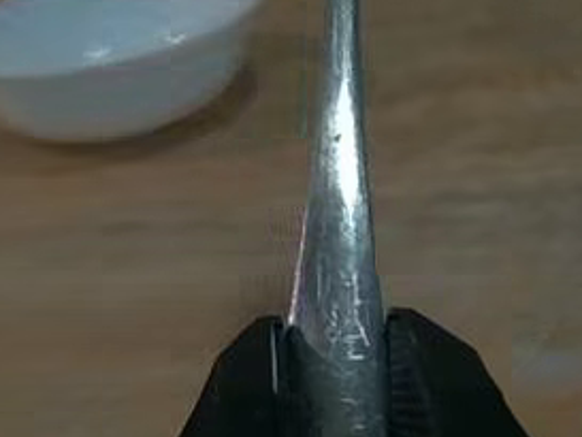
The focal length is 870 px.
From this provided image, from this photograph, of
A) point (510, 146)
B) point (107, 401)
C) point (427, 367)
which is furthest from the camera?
point (510, 146)

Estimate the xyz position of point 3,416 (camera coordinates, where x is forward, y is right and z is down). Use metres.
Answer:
(0.234, -0.080, 0.055)

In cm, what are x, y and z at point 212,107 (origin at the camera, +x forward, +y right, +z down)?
(40.6, -3.7, -5.2)

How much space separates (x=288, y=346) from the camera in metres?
0.095

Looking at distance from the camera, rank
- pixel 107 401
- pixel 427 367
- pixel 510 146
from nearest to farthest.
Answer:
pixel 427 367
pixel 107 401
pixel 510 146

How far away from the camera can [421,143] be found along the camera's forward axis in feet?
1.126

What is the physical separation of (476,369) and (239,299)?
0.606ft

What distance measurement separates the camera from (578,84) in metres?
0.376

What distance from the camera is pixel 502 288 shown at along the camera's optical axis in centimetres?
25.8

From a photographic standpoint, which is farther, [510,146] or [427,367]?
[510,146]

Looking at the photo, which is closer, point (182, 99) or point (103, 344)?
point (103, 344)

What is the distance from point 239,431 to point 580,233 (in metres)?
0.224

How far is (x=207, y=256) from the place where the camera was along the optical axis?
0.291 m

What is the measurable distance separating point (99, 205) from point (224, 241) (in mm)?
64

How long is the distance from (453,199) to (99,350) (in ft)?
0.434

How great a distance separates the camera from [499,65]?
40.5 cm

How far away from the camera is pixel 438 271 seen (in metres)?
0.267

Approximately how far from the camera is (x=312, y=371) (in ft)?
0.302

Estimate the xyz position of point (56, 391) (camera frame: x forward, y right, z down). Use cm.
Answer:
(24.1, -6.7, 4.9)

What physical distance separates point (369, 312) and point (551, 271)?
0.181m

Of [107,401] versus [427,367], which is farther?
[107,401]

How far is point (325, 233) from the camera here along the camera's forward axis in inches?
3.95

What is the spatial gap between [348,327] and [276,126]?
0.289 meters
